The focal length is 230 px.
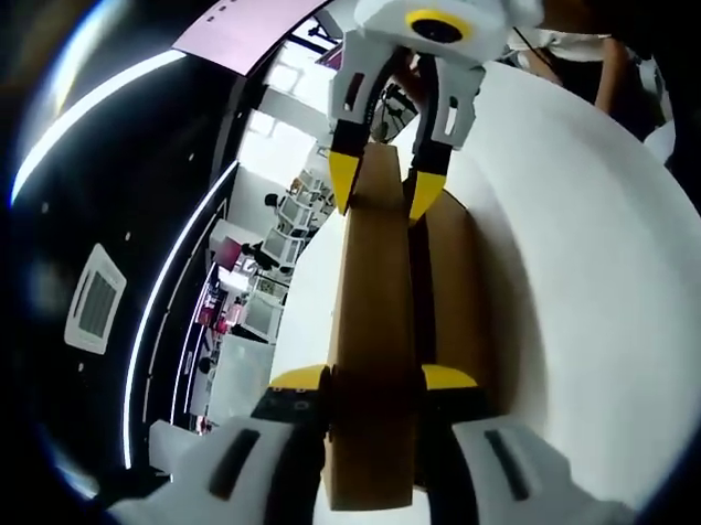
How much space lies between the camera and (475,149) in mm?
294

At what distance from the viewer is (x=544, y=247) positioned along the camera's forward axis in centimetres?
16.1

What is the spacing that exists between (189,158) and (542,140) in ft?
12.48

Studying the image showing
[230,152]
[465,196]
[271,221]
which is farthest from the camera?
[271,221]

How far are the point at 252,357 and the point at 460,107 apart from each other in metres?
1.19

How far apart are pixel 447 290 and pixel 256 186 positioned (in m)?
4.92

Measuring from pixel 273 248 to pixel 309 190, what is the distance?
1334 millimetres

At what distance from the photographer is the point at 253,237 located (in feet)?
15.60

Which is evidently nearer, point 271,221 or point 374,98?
point 374,98

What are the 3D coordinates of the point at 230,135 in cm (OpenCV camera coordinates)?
(-216.7, -224.5, 328.9)

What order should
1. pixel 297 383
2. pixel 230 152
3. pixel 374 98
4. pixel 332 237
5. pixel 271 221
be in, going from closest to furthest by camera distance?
pixel 297 383, pixel 374 98, pixel 332 237, pixel 230 152, pixel 271 221

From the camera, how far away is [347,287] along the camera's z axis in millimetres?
136

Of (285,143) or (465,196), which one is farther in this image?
(285,143)

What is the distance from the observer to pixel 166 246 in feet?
10.06

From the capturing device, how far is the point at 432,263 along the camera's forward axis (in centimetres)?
17.1

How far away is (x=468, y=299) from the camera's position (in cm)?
18.6

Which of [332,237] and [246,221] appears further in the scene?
[246,221]

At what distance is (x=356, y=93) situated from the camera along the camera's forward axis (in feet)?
0.42

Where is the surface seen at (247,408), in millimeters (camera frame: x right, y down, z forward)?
(-496, 680, 864)

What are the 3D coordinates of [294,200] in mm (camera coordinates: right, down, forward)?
(-840, -920, 3311)

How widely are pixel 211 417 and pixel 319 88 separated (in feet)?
13.88

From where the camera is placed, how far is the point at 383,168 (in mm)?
220

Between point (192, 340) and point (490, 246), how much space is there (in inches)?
216.06
